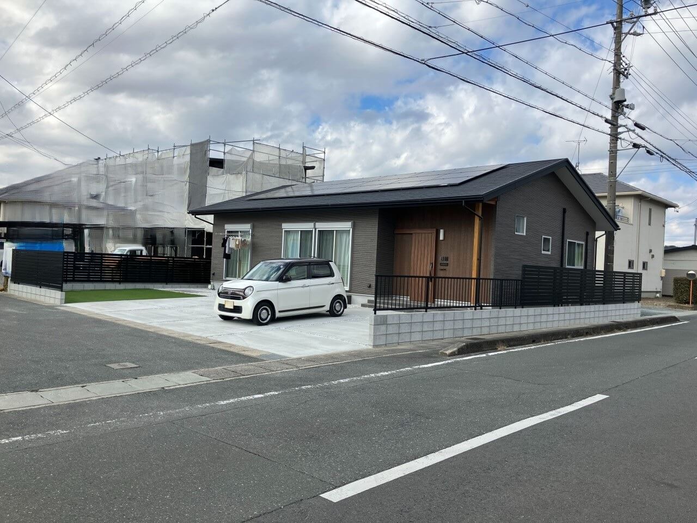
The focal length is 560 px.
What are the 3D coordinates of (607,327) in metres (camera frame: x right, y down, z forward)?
(7.46, 1.89, 16.09)

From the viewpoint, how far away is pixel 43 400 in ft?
20.5

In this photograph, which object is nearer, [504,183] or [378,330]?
[378,330]

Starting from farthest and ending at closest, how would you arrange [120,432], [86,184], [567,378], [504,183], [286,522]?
[86,184] > [504,183] > [567,378] > [120,432] > [286,522]

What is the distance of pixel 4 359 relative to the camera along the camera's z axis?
8227 millimetres

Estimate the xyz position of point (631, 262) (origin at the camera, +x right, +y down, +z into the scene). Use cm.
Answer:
(1705, 8, 3369)

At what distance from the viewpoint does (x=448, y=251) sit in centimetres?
1692

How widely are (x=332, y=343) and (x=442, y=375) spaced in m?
3.23

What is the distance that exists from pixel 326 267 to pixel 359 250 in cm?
336

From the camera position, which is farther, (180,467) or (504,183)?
(504,183)

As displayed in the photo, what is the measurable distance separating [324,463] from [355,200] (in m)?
14.1

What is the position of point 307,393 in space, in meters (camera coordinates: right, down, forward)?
(-0.50, 1.64, 6.96)

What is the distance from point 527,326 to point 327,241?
25.1 ft

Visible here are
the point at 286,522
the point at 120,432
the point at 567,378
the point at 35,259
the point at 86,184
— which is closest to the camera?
the point at 286,522

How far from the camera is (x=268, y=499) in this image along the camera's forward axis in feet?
12.5

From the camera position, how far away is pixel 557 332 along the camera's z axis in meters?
13.7

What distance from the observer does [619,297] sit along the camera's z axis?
63.9 feet

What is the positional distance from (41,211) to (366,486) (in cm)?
3304

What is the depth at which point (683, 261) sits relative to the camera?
3934cm

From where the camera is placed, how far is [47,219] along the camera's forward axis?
31062mm

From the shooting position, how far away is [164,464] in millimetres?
4371

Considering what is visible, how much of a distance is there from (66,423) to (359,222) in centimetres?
1349

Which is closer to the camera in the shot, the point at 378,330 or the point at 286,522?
the point at 286,522
